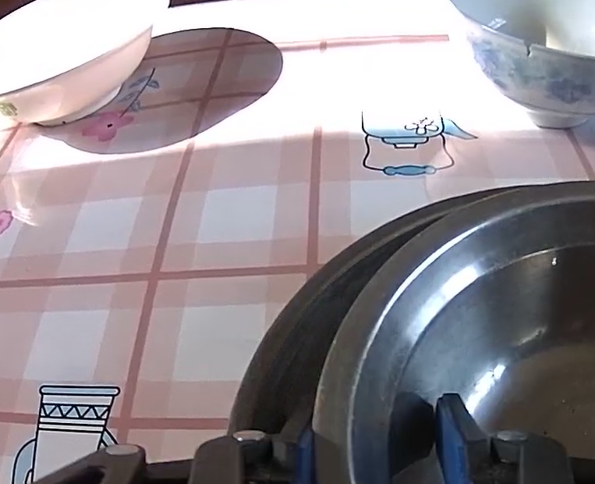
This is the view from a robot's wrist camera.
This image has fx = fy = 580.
> Depth to the surface at column 93, row 121, please. Measure in meters. Leave out the unit.
0.337
> the surface at column 196, row 108 vs the surface at column 338, row 289, which is further away
surface at column 196, row 108
> Taking depth into account, what's the distance between the surface at column 306, row 246 and the surface at column 591, row 302, in meters? Leave out the unit.
0.117
